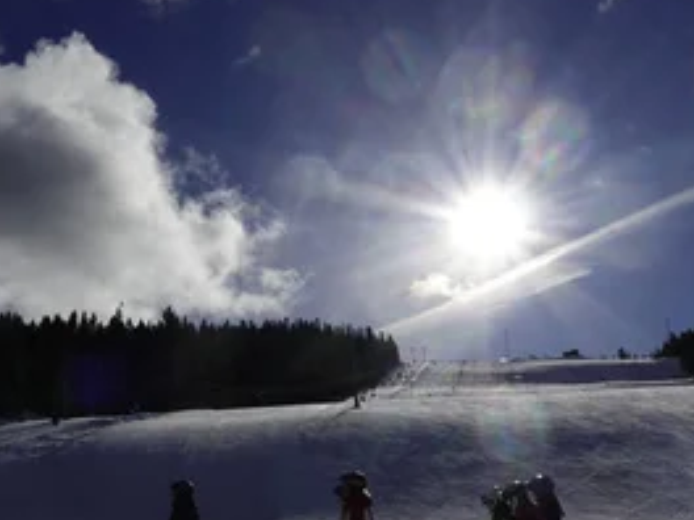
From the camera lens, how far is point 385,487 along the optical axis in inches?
1259

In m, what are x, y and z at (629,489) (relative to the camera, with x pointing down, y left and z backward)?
(6.40, -7.73, -30.55)

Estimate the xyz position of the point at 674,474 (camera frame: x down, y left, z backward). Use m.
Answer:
(6.20, -9.30, -31.90)

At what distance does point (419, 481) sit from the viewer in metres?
32.5

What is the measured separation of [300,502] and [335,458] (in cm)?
512

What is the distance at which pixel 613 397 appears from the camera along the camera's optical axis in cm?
4415

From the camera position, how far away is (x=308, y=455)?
37.0 m

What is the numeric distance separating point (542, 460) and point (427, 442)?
14.8 feet

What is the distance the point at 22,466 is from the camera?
36953mm

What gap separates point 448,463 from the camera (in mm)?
34519

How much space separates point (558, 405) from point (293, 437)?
1046 centimetres

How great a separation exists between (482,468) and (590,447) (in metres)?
3.87

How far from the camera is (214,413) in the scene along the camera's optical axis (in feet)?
161

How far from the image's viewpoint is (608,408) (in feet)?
135

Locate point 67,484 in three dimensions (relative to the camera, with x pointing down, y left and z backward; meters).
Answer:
(7.41, 9.19, -34.49)

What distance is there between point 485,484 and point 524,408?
1051 cm

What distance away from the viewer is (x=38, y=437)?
140ft
